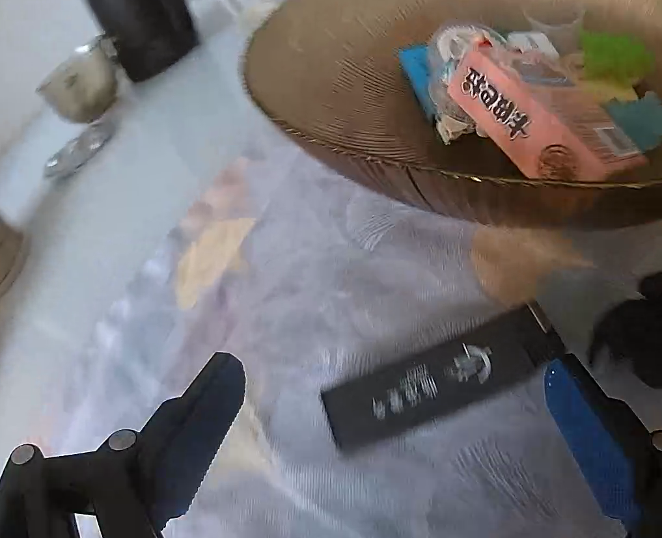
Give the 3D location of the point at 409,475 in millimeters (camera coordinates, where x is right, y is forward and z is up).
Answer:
(24, 119, -69)

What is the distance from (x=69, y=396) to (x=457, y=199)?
0.218m

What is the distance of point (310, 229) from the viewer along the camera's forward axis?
188 mm

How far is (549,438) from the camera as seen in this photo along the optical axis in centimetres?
10.9

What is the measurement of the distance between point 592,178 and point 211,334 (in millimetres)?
158

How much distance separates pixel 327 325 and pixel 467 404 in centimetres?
6.4

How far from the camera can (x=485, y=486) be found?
108mm

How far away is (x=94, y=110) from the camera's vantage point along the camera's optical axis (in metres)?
0.388

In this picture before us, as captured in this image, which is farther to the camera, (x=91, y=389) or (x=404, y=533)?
(x=91, y=389)

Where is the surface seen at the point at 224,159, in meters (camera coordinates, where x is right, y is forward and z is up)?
(-0.070, 0.247, 0.070)

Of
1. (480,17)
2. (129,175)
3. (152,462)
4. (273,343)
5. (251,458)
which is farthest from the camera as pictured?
(129,175)

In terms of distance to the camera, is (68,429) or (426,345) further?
(68,429)

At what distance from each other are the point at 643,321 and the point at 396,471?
92 mm

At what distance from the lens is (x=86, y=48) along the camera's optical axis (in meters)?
0.364

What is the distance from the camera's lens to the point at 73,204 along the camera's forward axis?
29.7 centimetres

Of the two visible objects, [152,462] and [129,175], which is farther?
[129,175]

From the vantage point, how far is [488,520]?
0.102m

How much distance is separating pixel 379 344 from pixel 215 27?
0.495 metres

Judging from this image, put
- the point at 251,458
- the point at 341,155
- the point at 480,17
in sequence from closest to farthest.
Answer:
1. the point at 341,155
2. the point at 251,458
3. the point at 480,17

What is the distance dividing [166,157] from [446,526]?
287 millimetres

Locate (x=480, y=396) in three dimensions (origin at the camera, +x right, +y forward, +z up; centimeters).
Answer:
(4.6, 11.6, -4.1)

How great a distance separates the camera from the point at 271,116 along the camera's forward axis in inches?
4.74

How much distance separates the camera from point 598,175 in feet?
0.266
